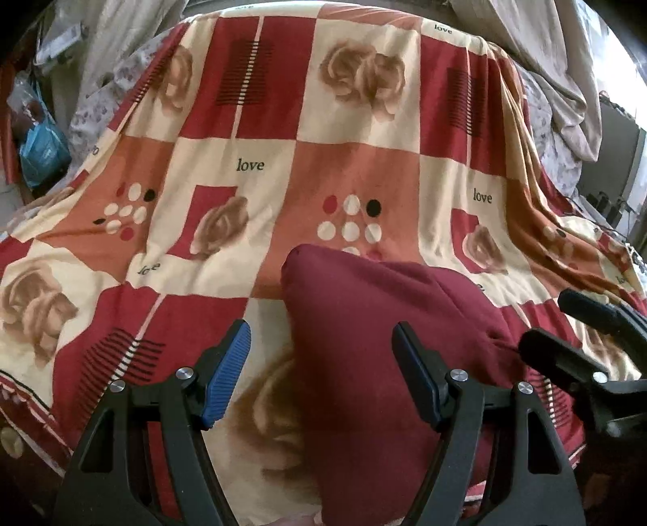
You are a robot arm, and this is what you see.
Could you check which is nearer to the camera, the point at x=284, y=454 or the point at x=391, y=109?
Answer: the point at x=284, y=454
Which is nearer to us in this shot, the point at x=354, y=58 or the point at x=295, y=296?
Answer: the point at x=295, y=296
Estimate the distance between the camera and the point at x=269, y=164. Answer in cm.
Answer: about 41.1 cm
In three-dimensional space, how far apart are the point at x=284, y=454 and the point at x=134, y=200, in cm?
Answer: about 51.1 cm
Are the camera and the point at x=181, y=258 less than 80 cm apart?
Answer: yes
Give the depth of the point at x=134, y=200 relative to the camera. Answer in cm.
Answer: about 39.4 cm
